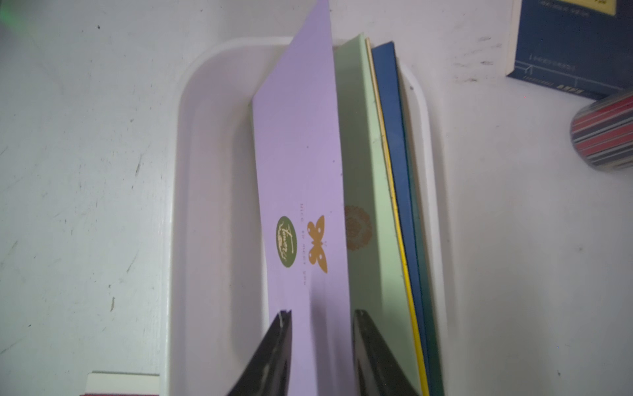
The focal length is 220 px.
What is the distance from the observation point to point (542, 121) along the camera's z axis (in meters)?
0.229

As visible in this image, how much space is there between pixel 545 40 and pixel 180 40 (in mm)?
366

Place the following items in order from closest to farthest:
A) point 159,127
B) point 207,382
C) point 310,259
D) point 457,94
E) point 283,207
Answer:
point 310,259, point 283,207, point 207,382, point 159,127, point 457,94

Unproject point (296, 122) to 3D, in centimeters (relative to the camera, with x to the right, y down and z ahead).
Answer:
(-1.2, -3.7, 11.9)

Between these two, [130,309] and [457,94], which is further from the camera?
[457,94]

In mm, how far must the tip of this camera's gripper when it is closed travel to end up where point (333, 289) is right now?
14

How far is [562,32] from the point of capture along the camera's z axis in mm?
232

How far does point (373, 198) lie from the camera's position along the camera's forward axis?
0.129 m

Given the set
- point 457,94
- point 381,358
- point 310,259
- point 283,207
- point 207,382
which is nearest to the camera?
point 381,358

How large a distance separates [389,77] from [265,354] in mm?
144

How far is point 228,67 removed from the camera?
0.151 metres

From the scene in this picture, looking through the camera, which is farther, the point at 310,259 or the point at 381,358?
the point at 310,259

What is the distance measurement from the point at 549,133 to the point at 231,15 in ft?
1.112

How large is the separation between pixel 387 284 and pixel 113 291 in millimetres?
216

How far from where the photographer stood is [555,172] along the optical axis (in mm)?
223

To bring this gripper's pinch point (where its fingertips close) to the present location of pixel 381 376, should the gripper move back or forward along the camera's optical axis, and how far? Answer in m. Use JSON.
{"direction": "back", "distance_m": 0.033}

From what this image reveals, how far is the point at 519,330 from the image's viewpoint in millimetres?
204

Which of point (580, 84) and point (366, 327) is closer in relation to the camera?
point (366, 327)

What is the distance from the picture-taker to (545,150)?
225 millimetres

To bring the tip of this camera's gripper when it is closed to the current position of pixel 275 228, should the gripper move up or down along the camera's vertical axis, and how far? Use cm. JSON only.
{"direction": "up", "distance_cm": 3.2}

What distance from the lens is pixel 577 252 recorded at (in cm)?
21.6

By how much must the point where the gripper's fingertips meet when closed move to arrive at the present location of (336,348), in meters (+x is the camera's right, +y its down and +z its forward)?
(0.007, 0.010, 0.000)

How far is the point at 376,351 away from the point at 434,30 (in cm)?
27.9

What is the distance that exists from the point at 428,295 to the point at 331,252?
0.232 ft

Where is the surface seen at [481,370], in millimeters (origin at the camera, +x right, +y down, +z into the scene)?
(145, 144, 197)

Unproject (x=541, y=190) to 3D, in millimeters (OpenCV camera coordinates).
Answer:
(223, -6, 220)

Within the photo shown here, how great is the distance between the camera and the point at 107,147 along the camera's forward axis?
0.632 ft
